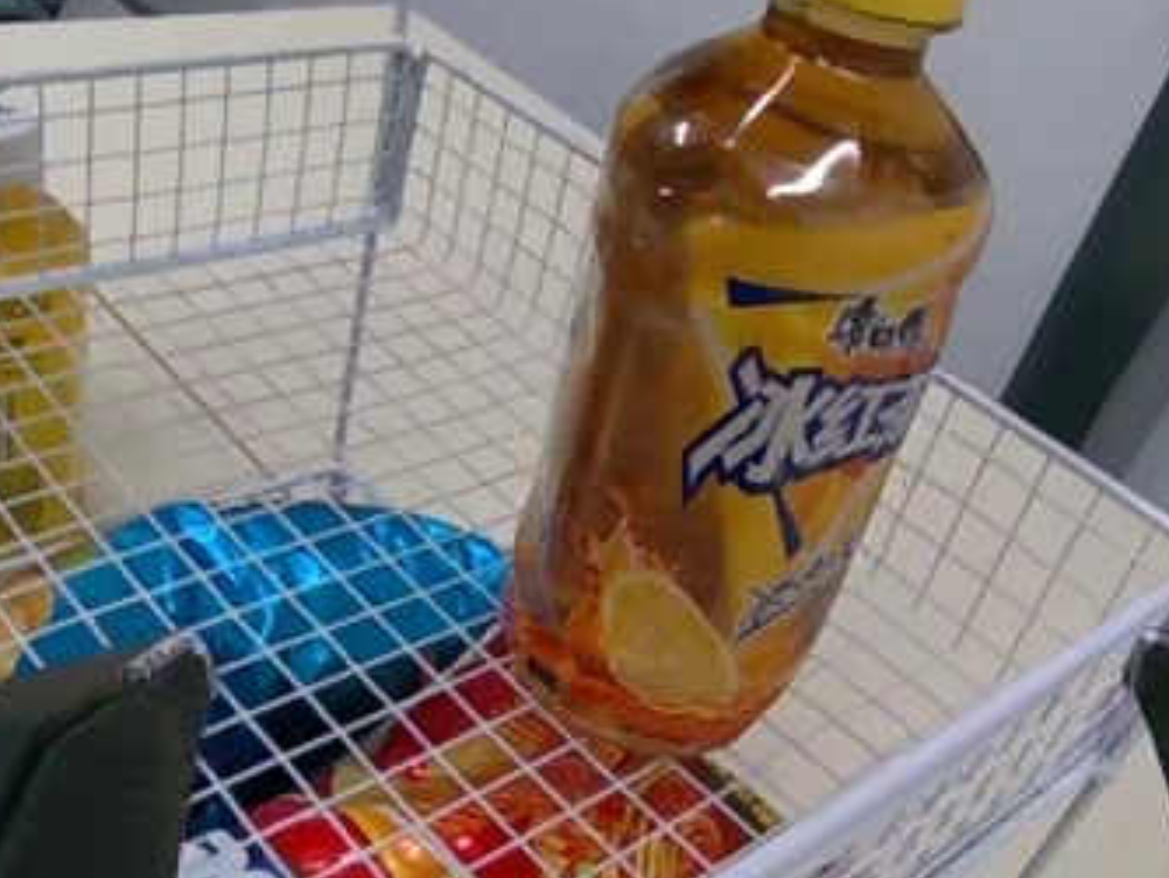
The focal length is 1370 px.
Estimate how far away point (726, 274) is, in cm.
19.5
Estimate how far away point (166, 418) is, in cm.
54.5
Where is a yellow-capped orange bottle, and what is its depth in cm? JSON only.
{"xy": [792, 211], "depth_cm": 19.1}
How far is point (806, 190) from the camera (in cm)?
19.2
